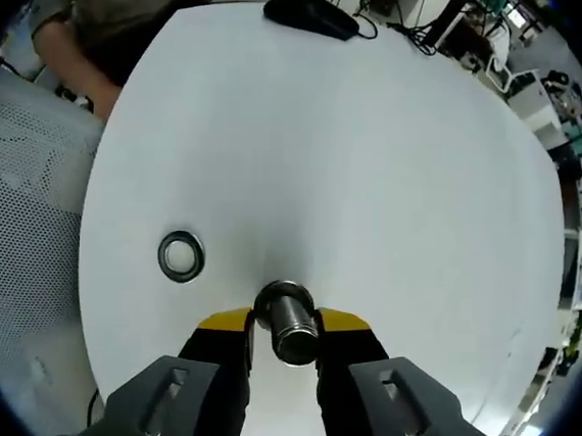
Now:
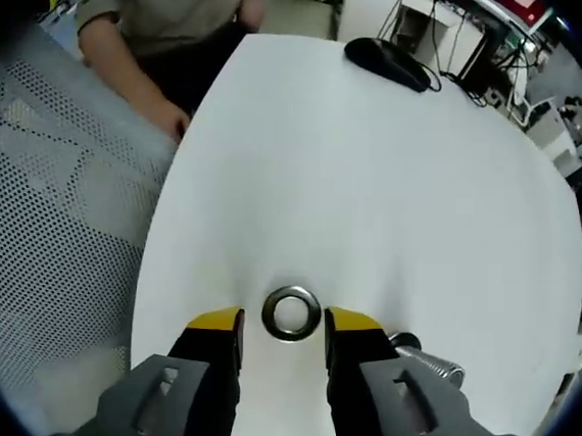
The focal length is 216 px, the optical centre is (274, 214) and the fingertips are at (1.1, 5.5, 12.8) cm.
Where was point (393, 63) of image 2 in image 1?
[315, 15]
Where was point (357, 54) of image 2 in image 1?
[277, 11]
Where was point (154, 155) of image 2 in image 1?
[88, 138]
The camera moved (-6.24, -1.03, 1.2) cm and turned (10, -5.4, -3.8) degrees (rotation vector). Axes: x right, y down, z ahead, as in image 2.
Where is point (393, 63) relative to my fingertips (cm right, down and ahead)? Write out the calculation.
Same point in image 1: (315, 15)
Lens distortion: too large to triangulate
Depth ≈ 17.3 cm
Right of the camera ≈ 13.6 cm
Down from the camera ≈ -17.3 cm
From the fingertips = (right, down, depth) - fingertips = (13.6, -17.3, 17.3) - (1.1, 5.5, 12.8) = (12.5, -22.8, 4.5) cm
Would the fingertips close on that exact spot? no
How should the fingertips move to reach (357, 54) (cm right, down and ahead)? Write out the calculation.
Same point in image 1: (277, 11)
Lens distortion: too large to triangulate
Depth ≈ 18.9 cm
Right of the camera ≈ 9.9 cm
Down from the camera ≈ -19.0 cm
From the fingertips = (right, down, depth) - fingertips = (9.9, -19.0, 18.9) - (1.1, 5.5, 12.8) = (8.8, -24.5, 6.1) cm
Would the fingertips close on that exact spot? no
